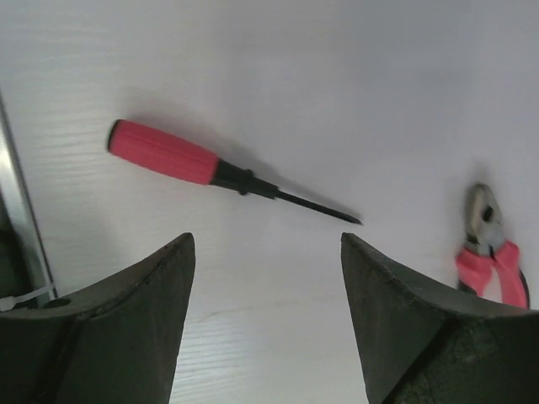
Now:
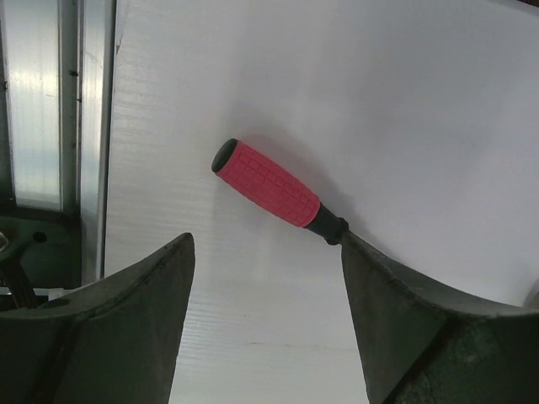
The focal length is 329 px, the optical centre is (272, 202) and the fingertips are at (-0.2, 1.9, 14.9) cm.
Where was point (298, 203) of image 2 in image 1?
[196, 163]
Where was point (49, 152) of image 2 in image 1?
out of view
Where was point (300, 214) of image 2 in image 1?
[200, 172]
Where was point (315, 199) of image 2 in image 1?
[210, 155]
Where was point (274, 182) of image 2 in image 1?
[166, 149]
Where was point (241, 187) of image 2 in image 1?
[135, 159]
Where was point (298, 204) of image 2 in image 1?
[196, 163]
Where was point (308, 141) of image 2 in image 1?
[193, 108]
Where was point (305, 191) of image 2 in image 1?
[197, 150]
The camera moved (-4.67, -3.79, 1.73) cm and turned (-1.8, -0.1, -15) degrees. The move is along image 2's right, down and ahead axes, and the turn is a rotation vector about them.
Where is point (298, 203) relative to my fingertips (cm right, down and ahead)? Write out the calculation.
In image 1: (196, 163)
Lens distortion: small
Without the rotation = (196, 163) rotated by (1.8, 0.1, 15) degrees = (210, 134)
Disparity in x = 210 - 298 = -88 px
Pixels from centre = 210 - 272 = -62 px
Depth = (focal length * move right - pixels from centre * move ahead) / disparity = (329 * (-4.67) - (-62) * 1.73) / (-88) = (-1536.43 - (-107.26)) / (-88) = -1429.17 / (-88) = 16.2 cm
Right of the camera = (x - centre x) * depth / focal length = (298 - 272) * 16.2 / 329 = 1.3 cm
Down from the camera = (y - centre y) * depth / focal length = (203 - 202) * 16.2 / 329 = 0.0 cm
From the fingertips = (right, down, depth) - fingertips = (1.3, 0.0, 16.2) - (-0.2, 1.9, 14.9) = (1.5, -1.9, 1.3) cm
Between the fingers? no
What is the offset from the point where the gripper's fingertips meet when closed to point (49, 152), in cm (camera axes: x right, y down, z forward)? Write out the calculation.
In image 1: out of view, so can't triangulate
Depth ~ 15.3 cm
Right of the camera = (x - centre x) * depth / focal length = (49 - 272) * 15.3 / 329 = -10.4 cm
Down from the camera = (y - centre y) * depth / focal length = (152 - 202) * 15.3 / 329 = -2.3 cm
From the fingertips = (right, down, depth) - fingertips = (-10.4, -2.3, 15.3) - (-0.2, 1.9, 14.9) = (-10.2, -4.2, 0.4) cm
Between the fingers? no
